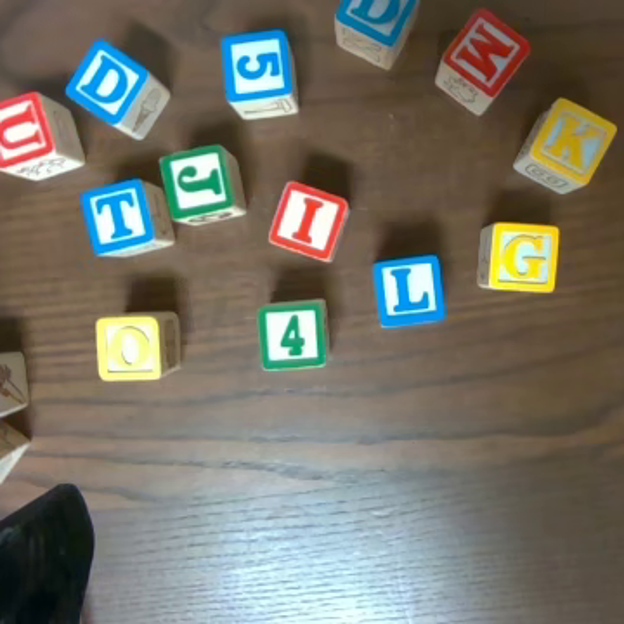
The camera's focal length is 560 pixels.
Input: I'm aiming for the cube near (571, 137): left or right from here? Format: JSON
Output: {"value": "right"}
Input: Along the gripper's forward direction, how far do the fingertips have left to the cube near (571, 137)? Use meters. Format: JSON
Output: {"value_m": 0.19}
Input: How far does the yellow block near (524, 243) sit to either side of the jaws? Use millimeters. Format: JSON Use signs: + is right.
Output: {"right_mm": 79}
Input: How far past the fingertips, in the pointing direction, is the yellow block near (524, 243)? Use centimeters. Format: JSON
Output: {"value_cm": 17}
